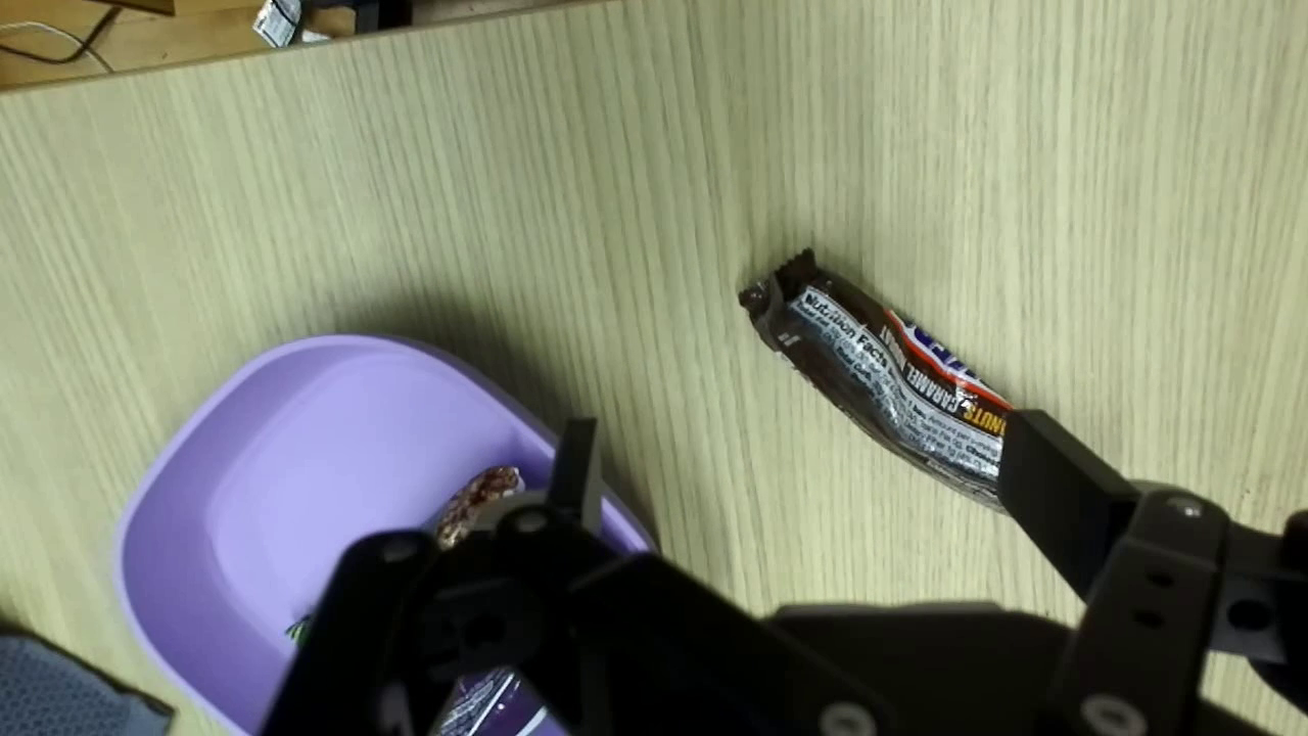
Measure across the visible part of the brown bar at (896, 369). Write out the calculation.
Actual size ≈ 3.8 cm
Endpoints: (853, 421), (927, 332)
Size in the image = √((927 - 853)² + (421 - 332)²) = 116 px
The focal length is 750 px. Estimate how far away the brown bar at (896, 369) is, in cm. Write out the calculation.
Distance = focal length · actual size / size in the image = 750 · 3.8 / 116 = 24.6 cm
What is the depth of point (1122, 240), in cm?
22.8
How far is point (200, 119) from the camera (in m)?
0.245
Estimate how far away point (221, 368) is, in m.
0.275
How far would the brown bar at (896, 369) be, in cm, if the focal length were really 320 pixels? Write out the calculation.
Distance = focal length · actual size / size in the image = 320 · 3.8 / 116 = 10.5 cm
